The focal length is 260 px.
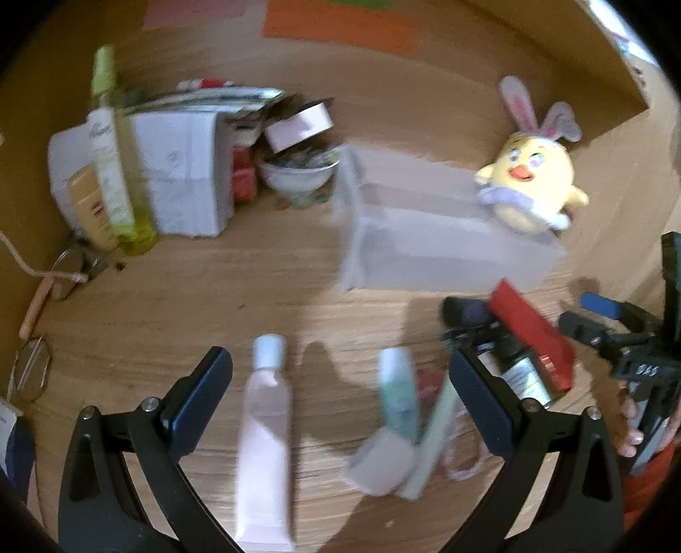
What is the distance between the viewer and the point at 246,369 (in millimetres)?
165

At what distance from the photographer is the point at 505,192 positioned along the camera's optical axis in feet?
1.059

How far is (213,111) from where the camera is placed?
16.8 centimetres

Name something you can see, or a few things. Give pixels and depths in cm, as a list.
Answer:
- white roll (379,459): 10.6 cm
- red pouch (528,336): 18.1 cm
- mint tube (398,391): 15.8 cm
- pale pink tube (263,447): 11.9 cm
- desk (263,294): 21.4 cm
- bowl (298,174): 27.5 cm

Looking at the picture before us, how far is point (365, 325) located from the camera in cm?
20.9

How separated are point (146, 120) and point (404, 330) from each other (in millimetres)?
295

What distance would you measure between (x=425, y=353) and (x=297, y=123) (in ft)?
0.895

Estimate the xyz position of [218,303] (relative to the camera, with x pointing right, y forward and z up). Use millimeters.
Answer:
(-101, 199, -24)

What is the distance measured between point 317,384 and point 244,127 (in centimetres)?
25.0

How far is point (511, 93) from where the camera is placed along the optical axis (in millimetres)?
287

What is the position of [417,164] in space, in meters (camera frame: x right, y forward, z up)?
(0.098, 0.300, 0.141)

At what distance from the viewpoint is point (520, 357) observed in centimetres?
16.2

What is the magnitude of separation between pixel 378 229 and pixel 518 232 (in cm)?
25.7

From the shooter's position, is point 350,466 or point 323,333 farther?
point 323,333

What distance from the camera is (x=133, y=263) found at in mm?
208

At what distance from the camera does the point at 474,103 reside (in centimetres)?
32.2

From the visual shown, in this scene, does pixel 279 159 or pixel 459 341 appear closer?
pixel 459 341

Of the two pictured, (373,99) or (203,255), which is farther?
(373,99)
